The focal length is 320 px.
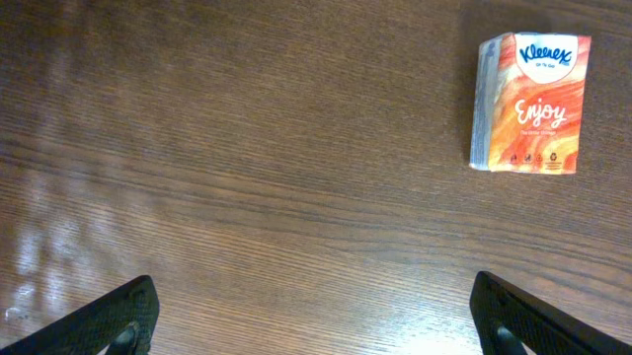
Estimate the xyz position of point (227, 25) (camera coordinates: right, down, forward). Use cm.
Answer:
(-5.4, -9.3, 19.3)

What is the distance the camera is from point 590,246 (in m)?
0.21

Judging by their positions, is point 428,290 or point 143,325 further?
point 428,290

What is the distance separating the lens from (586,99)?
0.20m

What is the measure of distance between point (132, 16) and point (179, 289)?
0.568 feet

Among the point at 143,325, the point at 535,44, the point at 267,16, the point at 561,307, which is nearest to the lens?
the point at 143,325

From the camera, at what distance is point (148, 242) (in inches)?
8.08

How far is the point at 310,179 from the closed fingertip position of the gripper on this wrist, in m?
0.11

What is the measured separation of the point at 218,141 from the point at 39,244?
0.14m

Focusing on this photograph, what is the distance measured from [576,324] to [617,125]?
8.15 inches

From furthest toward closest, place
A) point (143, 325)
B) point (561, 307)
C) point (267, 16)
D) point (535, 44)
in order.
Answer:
point (561, 307) → point (267, 16) → point (535, 44) → point (143, 325)

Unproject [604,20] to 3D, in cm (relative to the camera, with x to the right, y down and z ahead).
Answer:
(17.7, -9.7, 19.6)

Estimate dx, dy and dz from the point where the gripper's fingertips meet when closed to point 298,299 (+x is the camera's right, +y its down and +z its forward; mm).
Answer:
(-11, 46, 115)

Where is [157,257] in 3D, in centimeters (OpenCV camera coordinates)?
(-10.3, 5.2, 20.6)

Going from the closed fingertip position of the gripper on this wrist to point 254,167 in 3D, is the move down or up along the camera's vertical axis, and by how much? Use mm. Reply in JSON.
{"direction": "up", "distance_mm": 40}

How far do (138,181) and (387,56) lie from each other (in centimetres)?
17.4

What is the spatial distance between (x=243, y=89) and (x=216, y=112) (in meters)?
0.02

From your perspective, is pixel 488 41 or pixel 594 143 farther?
pixel 594 143

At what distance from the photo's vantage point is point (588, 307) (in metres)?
0.21

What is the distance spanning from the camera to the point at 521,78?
0.17 metres

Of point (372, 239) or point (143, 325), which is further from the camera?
point (372, 239)

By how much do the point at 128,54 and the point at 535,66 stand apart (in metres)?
0.23

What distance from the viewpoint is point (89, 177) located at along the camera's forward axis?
0.20 meters

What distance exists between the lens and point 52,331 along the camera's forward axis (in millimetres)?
63

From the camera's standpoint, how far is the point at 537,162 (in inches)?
6.91

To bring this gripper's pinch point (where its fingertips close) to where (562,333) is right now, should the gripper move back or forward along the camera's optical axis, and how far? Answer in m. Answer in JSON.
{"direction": "back", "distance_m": 0.034}

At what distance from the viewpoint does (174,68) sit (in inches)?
7.69
